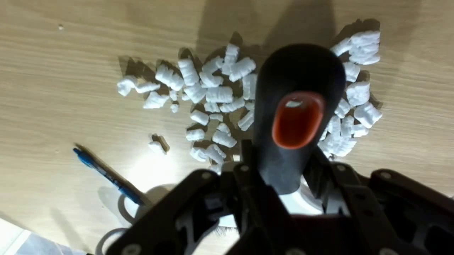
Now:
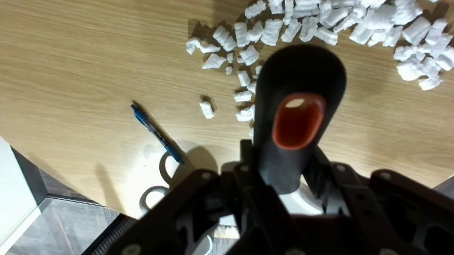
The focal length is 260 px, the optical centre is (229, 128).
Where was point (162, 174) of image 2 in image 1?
[123, 215]
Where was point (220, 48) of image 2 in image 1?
[159, 85]
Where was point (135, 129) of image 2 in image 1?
[84, 172]
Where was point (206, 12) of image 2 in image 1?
[136, 47]
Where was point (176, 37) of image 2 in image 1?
[108, 75]
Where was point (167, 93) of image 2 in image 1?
[111, 134]
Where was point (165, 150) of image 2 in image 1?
[120, 192]
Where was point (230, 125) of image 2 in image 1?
[186, 163]
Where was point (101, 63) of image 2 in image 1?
[31, 107]
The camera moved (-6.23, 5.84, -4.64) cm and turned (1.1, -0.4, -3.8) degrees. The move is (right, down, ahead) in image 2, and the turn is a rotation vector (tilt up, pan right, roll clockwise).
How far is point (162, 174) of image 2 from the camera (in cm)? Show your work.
In image 1: (123, 215)
Lens distortion: small
Corrected for the turn = (123, 215) rotated by (-1.1, 0.4, 3.8) degrees = (119, 213)
Shift in x = 119 - 162 = -43 px
Pixels from centre = 119 - 229 = -110 px
Depth = (focal length * move right - pixels from centre * move ahead) / shift = (260 * (-6.23) - (-110) * (-4.64)) / (-43) = (-1619.8 - 510.4) / (-43) = -2130.2 / (-43) = 49.5 cm
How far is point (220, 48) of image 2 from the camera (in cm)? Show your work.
In image 1: (159, 85)
Lens distortion: small
Corrected for the turn = (159, 85) rotated by (-1.1, 0.4, 3.8) degrees = (164, 86)
Shift in x = 164 - 220 = -56 px
Pixels from centre = 164 - 229 = -65 px
Depth = (focal length * move right - pixels from centre * move ahead) / shift = (260 * (-6.23) - (-65) * (-4.64)) / (-56) = (-1619.8 - 301.6) / (-56) = -1921.4 / (-56) = 34.3 cm
